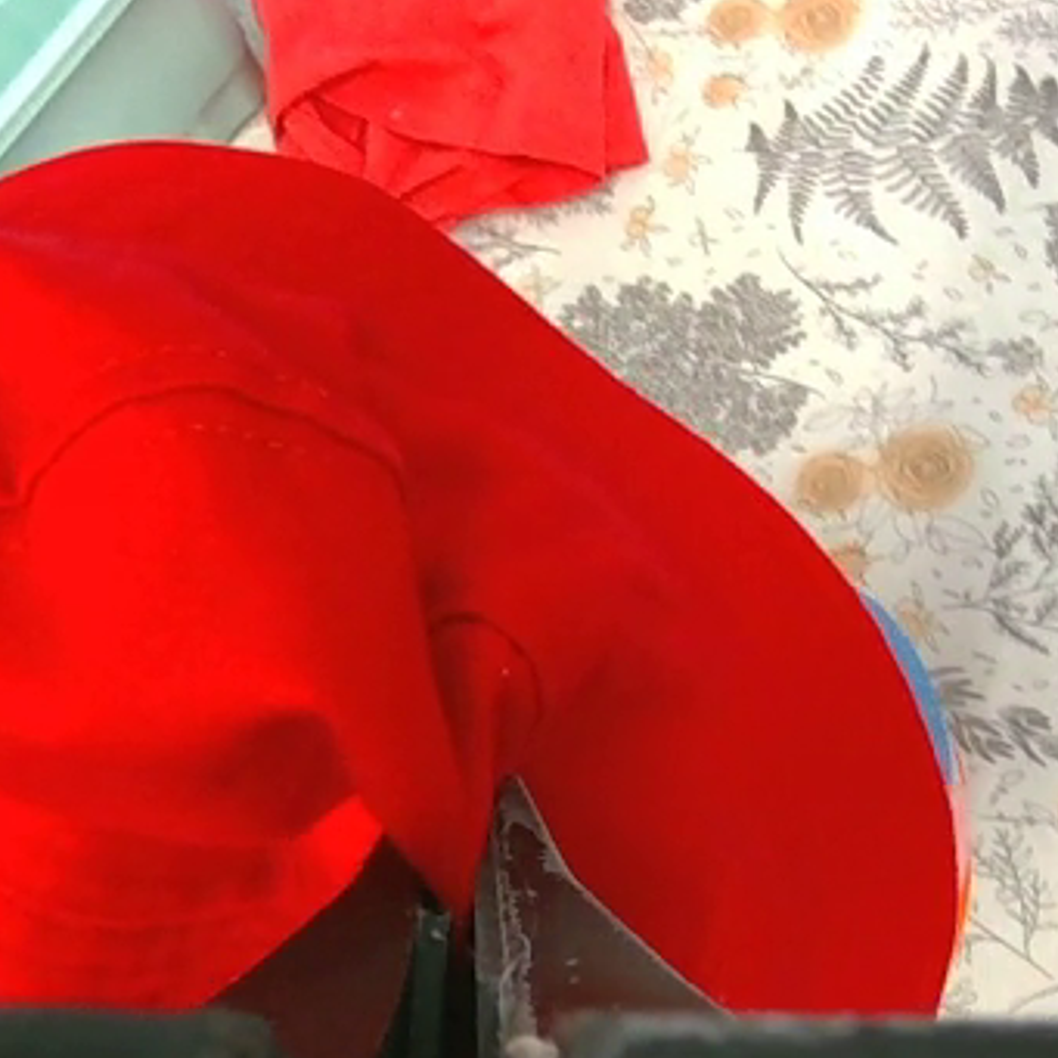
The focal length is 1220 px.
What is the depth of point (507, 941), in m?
0.089
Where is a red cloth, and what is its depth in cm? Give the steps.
Pixel: (445, 51)
Edges: (270, 96), (611, 28)
Span in pixels = sqrt((611 - 270)**2 + (96 - 28)**2) = 348 px
Actual span ~ 17.6 cm
Depth = focal length * actual span / span in pixels = 1220 * 17.6 / 348 = 61.7 cm
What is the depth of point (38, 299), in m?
0.127
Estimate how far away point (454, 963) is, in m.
0.088
